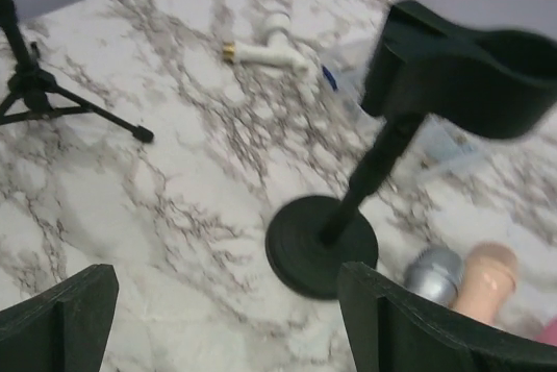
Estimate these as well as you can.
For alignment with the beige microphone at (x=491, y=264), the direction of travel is right.
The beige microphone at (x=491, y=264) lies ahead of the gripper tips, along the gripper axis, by 12.2 centimetres.
